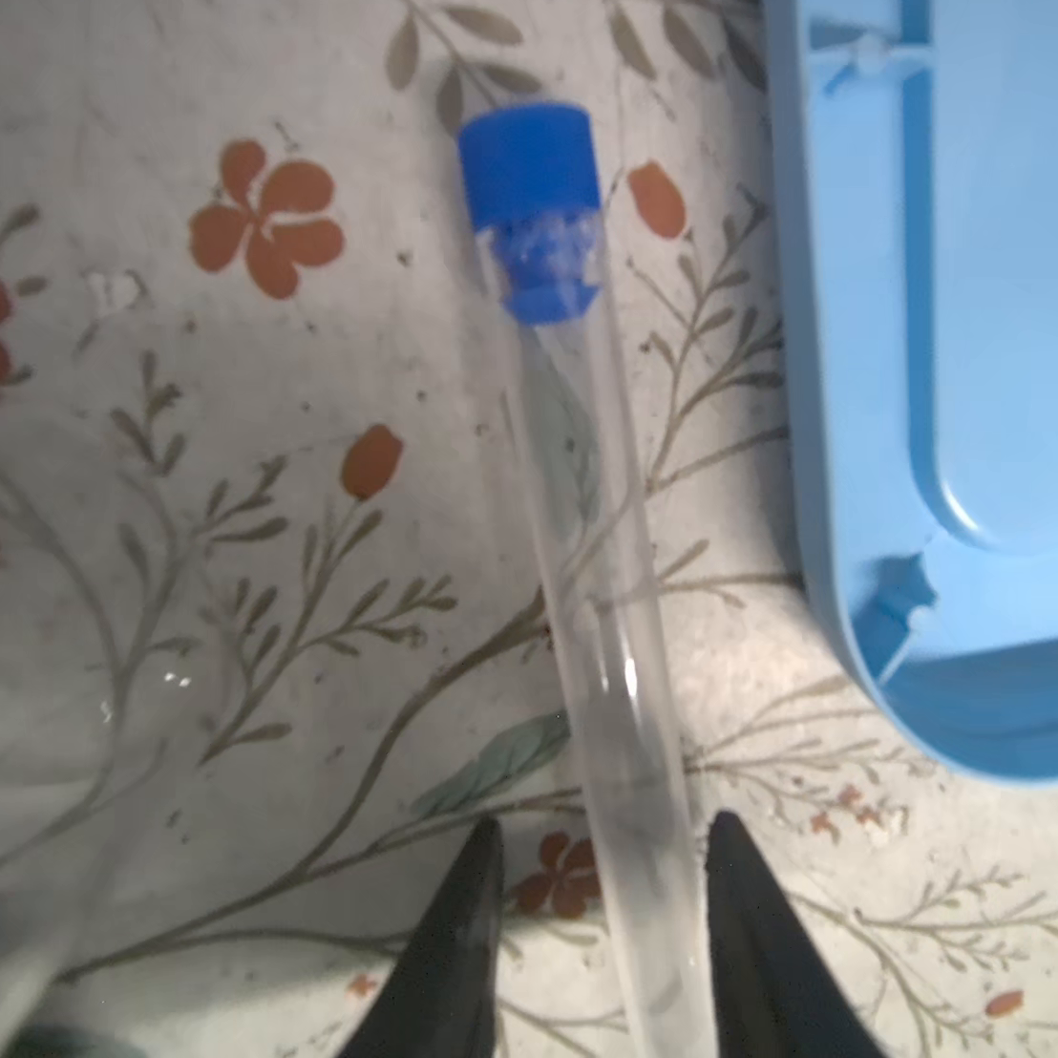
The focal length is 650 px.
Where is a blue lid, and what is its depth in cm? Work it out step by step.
Pixel: (537, 180)
Edge pixels: (463, 174), (593, 151)
Span in pixels = √((593 − 463)² + (174 − 151)²) = 132 px
Actual span ≈ 1.5 cm
Distance from the camera = focal length × actual span / span in pixels = 650 × 1.5 / 132 = 7.4 cm
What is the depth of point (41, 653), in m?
0.081
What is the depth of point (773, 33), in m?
0.072
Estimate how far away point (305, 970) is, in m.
0.096
